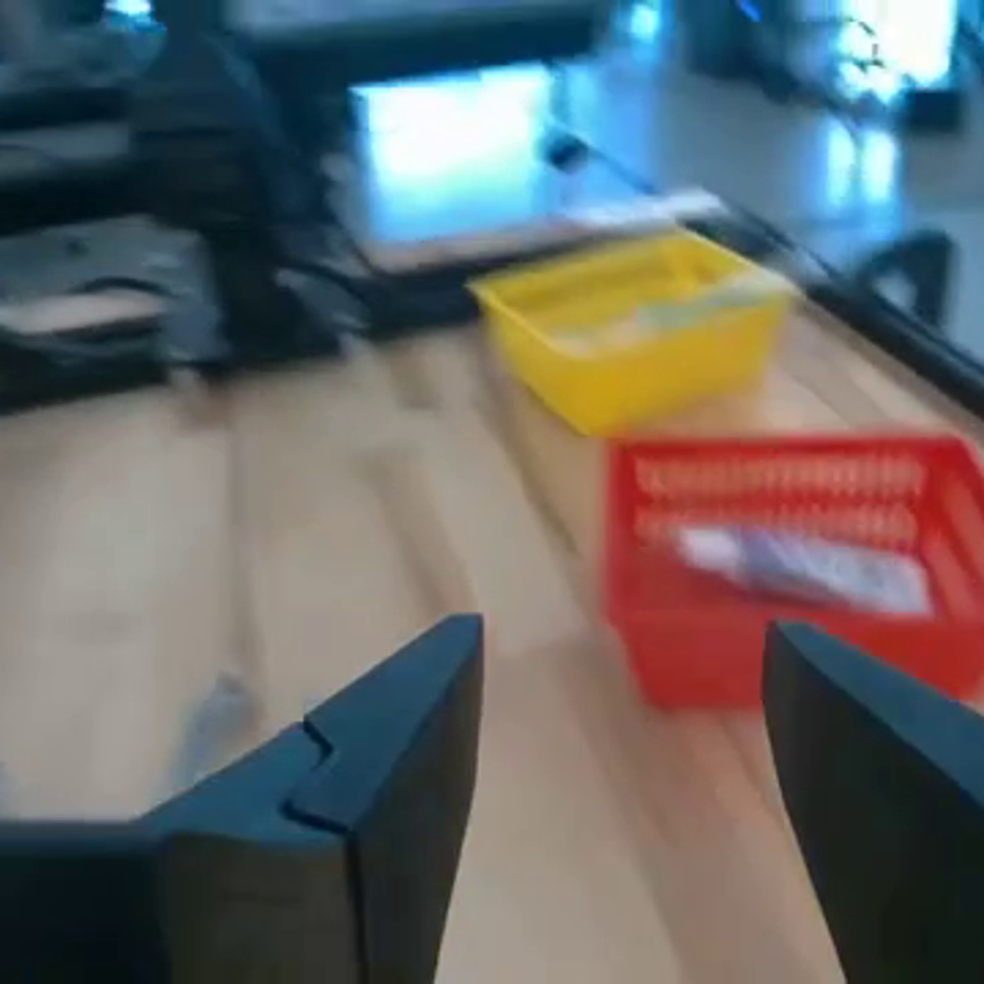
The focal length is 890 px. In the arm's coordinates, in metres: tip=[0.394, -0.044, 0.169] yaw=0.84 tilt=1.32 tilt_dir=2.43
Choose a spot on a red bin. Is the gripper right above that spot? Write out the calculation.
Red bin: at (826, 558)
Where the gripper would land: below the picture
Error right in the picture: about 0.092 m
Error up in the picture: about 0.211 m
Picture right, in the arm's axes = (cos(yaw), sin(yaw)) = (cos(0.84), sin(0.84)) = (0.667, 0.745)
Picture up, in the arm's axes = (-sin(yaw), cos(yaw)) = (-0.745, 0.667)
Move = error right * picture right + error up * picture up = 0.092 * (0.667, 0.745) + 0.211 * (-0.745, 0.667) = (-0.096, 0.209) m
Target = tip + move = (0.394, -0.044) + (-0.096, 0.209) = (0.298, 0.165) m
Distance to move = sqrt((-0.096)^2 + 0.209^2) = 0.230 m
Lined up (within 0.02 m)? 0.230 >= 0.02, so no
